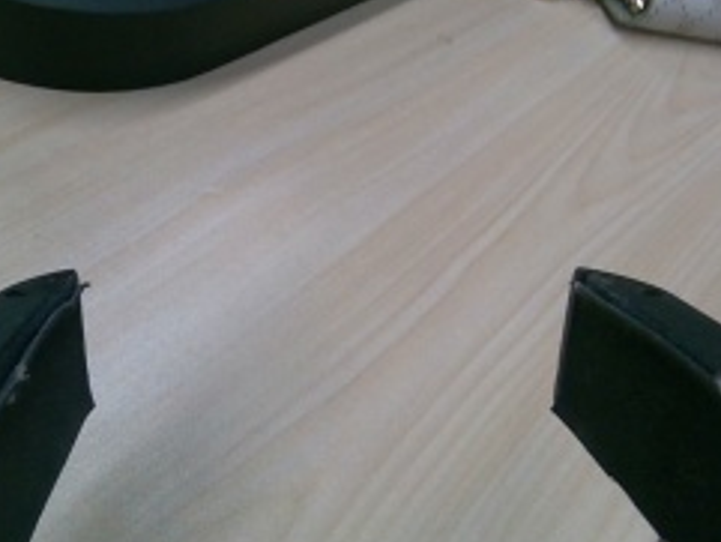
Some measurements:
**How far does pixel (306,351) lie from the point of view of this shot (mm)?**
Estimated at 166 mm.

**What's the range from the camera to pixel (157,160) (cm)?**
18.0 cm from the camera.

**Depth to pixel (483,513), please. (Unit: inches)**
6.4 in or so.

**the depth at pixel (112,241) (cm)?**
It's about 16.2 cm away.

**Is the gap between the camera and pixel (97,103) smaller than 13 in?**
yes

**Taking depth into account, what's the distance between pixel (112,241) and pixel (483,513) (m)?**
About 0.114 m, straight-line.

